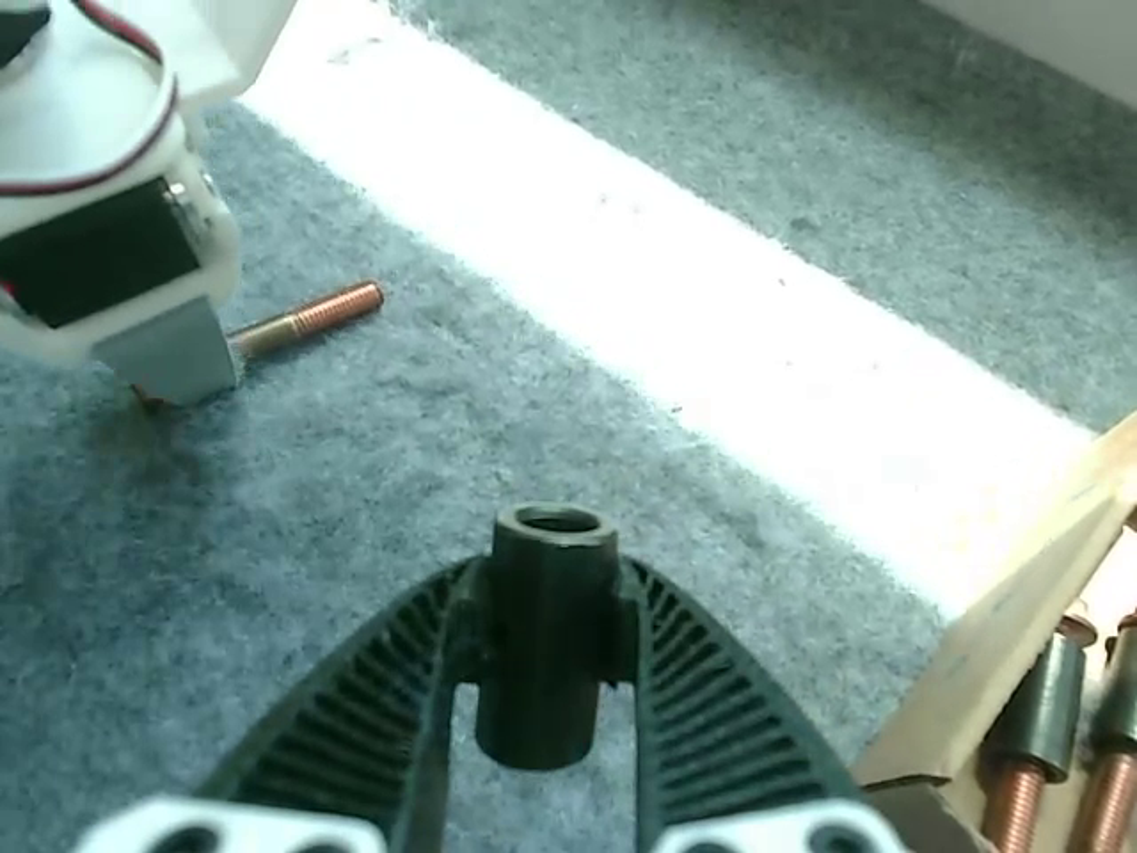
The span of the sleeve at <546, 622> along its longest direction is 43 mm.
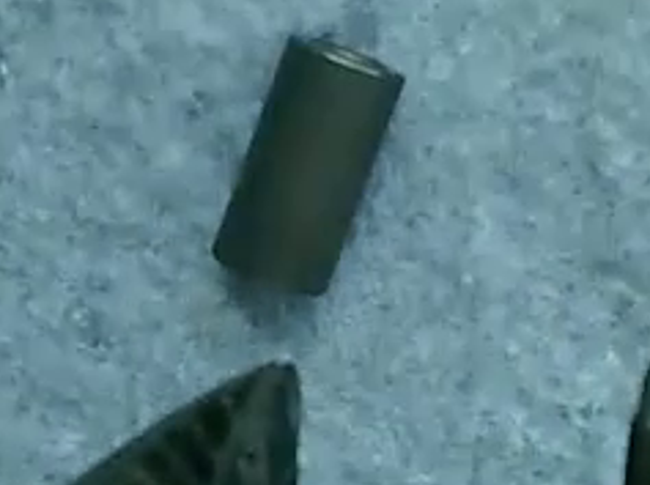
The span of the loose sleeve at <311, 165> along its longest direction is 36 mm.
